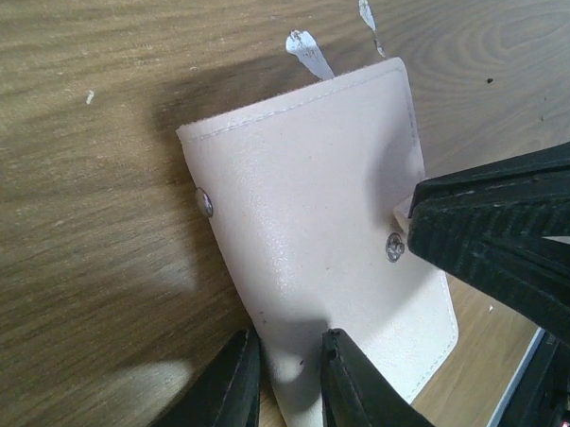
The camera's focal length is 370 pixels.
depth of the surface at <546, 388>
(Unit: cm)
about 24.5 centimetres
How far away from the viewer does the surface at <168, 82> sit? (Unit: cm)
about 8.3 centimetres
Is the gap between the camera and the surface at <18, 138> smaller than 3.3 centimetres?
nope
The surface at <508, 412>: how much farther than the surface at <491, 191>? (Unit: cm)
about 13.8 centimetres
